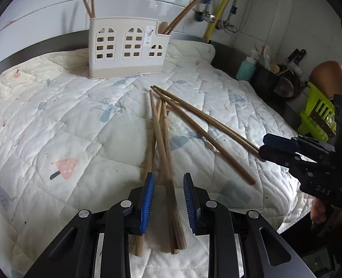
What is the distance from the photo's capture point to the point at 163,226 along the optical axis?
106 mm

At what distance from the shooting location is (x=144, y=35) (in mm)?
242

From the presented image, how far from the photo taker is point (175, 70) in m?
0.380

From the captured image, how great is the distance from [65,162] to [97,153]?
1.63 inches

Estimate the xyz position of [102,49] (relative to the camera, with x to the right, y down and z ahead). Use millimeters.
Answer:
(-142, -186, 226)

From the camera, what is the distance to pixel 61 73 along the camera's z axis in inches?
10.26

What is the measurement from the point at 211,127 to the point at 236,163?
0.234 ft

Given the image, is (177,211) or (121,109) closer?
(177,211)

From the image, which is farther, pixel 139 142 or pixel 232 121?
pixel 232 121

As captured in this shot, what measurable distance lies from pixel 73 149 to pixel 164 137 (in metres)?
0.114

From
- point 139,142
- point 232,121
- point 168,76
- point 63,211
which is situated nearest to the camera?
point 63,211

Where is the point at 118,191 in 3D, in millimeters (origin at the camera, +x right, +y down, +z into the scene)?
(-49, 49, 119)

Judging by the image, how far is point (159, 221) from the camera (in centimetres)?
10.9

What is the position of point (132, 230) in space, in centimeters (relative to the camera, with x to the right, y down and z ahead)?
(-2.0, 4.9, 6.1)

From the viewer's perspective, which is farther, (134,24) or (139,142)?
(134,24)

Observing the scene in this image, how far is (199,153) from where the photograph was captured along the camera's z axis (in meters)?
0.175

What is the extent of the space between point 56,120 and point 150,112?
0.490 ft

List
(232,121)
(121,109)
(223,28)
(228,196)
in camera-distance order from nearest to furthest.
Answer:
(228,196) < (121,109) < (232,121) < (223,28)

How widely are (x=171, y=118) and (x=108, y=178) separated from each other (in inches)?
4.97

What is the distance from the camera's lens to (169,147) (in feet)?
0.553

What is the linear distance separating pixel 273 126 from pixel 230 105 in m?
0.133

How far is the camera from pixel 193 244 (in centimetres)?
9.8

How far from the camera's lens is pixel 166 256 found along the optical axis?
0.284ft
